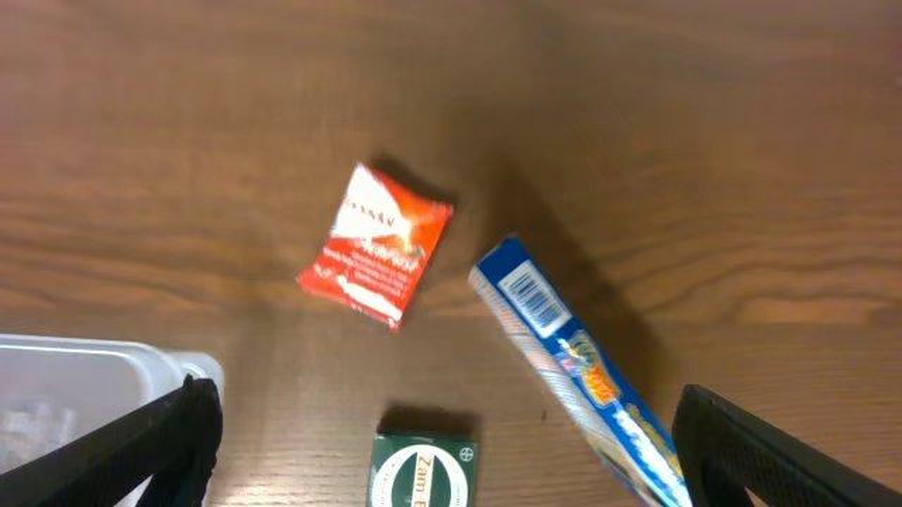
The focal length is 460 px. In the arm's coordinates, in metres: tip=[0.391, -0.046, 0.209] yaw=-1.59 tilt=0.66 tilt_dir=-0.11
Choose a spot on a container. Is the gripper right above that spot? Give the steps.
Container: pixel (76, 382)
Spot straight below the gripper: (426, 377)
Offset right in the picture ≈ -0.225 m
Offset up in the picture ≈ -0.004 m
Picture right, in the arm's axes = (cos(yaw), sin(yaw)) = (cos(-1.59), sin(-1.59)) = (-0.019, -1.000)
Picture up, in the arm's axes = (-sin(yaw), cos(yaw)) = (1.000, -0.019)
Move = offset right × picture right + offset up × picture up = -0.225 × (-0.019, -1.000) + (-0.004) × (1.000, -0.019) = (0.000, 0.225) m
Goal = tip + move = (0.391, -0.046) + (0.000, 0.225) = (0.391, 0.179) m
Length of the move = √(0.000² + 0.225²) = 0.225 m
Lined up (within 0.02 m)? 0.225 ≥ 0.02, so no
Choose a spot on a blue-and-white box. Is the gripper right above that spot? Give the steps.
Blue-and-white box: pixel (627, 437)
Spot straight below the gripper: (426, 377)
Offset right in the picture ≈ 0.090 m
Offset up in the picture ≈ -0.023 m
Picture right, in the arm's axes = (cos(yaw), sin(yaw)) = (cos(-1.59), sin(-1.59)) = (-0.019, -1.000)
Picture up, in the arm's axes = (-sin(yaw), cos(yaw)) = (1.000, -0.019)
Move = offset right × picture right + offset up × picture up = 0.090 × (-0.019, -1.000) + (-0.023) × (1.000, -0.019) = (-0.025, -0.090) m
Goal = tip + move = (0.391, -0.046) + (-0.025, -0.090) = (0.366, -0.136) m
Length of the move = √((-0.025)² + (-0.090)²) = 0.093 m
Lined up (within 0.02 m)? 0.093 ≥ 0.02, so no
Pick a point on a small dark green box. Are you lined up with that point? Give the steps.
Small dark green box: pixel (424, 464)
Spot straight below the gripper: (426, 377)
Offset right in the picture ≈ 0.000 m
Offset up in the picture ≈ -0.049 m
Picture right, in the arm's axes = (cos(yaw), sin(yaw)) = (cos(-1.59), sin(-1.59)) = (-0.019, -1.000)
Picture up, in the arm's axes = (-sin(yaw), cos(yaw)) = (1.000, -0.019)
Move = offset right × picture right + offset up × picture up = 0.000 × (-0.019, -1.000) + (-0.049) × (1.000, -0.019) = (-0.049, 0.001) m
Goal = tip + move = (0.391, -0.046) + (-0.049, 0.001) = (0.342, -0.045) m
Length of the move = √((-0.049)² + 0.001²) = 0.049 m
Lined up (within 0.02 m)? 0.049 ≥ 0.02, so no
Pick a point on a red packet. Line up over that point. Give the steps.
Red packet: pixel (368, 268)
Spot straight below the gripper: (426, 377)
Offset right in the picture ≈ -0.036 m
Offset up in the picture ≈ 0.066 m
Picture right, in the arm's axes = (cos(yaw), sin(yaw)) = (cos(-1.59), sin(-1.59)) = (-0.019, -1.000)
Picture up, in the arm's axes = (-sin(yaw), cos(yaw)) = (1.000, -0.019)
Move = offset right × picture right + offset up × picture up = -0.036 × (-0.019, -1.000) + 0.066 × (1.000, -0.019) = (0.067, 0.035) m
Goal = tip + move = (0.391, -0.046) + (0.067, 0.035) = (0.458, -0.011) m
Length of the move = √(0.067² + 0.035²) = 0.076 m
Already lined up (within 0.02 m)? 0.076 ≥ 0.02, so no
